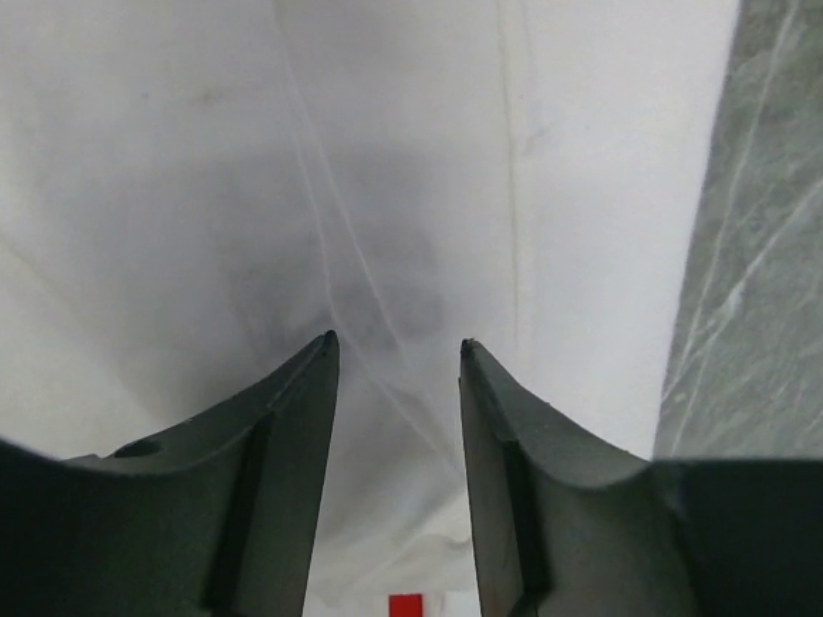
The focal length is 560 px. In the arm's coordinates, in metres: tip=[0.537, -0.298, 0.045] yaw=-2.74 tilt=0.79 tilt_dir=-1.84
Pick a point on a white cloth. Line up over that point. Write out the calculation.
White cloth: pixel (417, 145)
Spot straight below the gripper: (360, 323)
Gap right in the image ≈ 0.017 m
Gap up in the image ≈ 0.051 m
Image right, in the arm's axes = (cos(yaw), sin(yaw)) = (cos(-2.74), sin(-2.74)) = (-0.920, -0.391)
Image up, in the arm's axes = (-sin(yaw), cos(yaw)) = (0.391, -0.920)
Move = gap right × image right + gap up × image up = 0.017 × (-0.920, -0.391) + 0.051 × (0.391, -0.920) = (0.004, -0.054) m
Goal = tip + move = (0.537, -0.298) + (0.004, -0.054) = (0.541, -0.352) m
Distance to move = √(0.004² + (-0.054)²) = 0.054 m
Lined up to begin with (within 0.02 m)? 0.054 ≥ 0.02, so no
